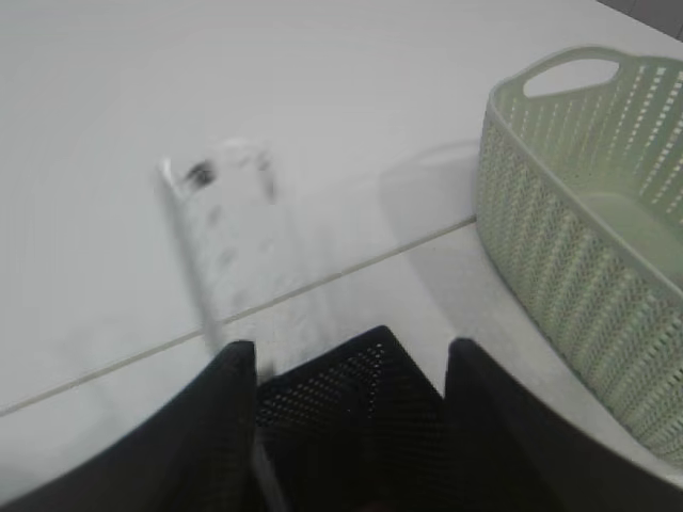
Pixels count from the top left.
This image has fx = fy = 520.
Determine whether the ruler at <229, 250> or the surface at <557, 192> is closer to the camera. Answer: The surface at <557, 192>.
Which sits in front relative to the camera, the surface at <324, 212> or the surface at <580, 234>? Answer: The surface at <580, 234>.
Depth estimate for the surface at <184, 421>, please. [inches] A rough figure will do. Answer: 3 inches.
